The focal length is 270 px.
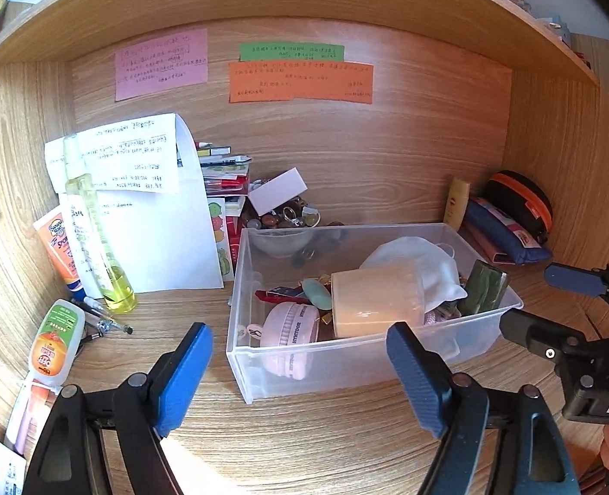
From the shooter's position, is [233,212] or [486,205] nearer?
[233,212]

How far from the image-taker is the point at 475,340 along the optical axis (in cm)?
19.6

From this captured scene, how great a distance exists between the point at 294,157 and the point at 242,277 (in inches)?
9.13

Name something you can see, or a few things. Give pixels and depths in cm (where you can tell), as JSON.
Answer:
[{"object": "pink round case", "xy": [291, 329], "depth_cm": 18.2}, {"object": "pale yellow round tub", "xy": [375, 302], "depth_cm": 18.0}, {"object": "clear plastic bin", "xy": [343, 365]}]

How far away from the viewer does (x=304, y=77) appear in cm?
32.1

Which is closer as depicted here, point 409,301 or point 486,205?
point 409,301

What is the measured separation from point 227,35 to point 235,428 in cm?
44.8

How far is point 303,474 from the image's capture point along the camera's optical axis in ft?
0.455

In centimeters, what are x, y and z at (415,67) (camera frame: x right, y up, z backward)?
(17.7, 28.8, -32.6)

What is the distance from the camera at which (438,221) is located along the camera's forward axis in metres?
0.481

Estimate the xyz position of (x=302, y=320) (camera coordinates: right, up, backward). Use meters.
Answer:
(-0.001, -0.052, -0.188)

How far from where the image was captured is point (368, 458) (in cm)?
14.8

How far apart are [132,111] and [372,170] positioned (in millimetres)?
388

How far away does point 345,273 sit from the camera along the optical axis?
202 mm

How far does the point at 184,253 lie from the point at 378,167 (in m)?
0.319

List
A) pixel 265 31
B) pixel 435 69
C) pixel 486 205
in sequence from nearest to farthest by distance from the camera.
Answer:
1. pixel 265 31
2. pixel 435 69
3. pixel 486 205

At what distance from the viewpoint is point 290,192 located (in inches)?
13.03

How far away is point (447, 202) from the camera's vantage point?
437mm
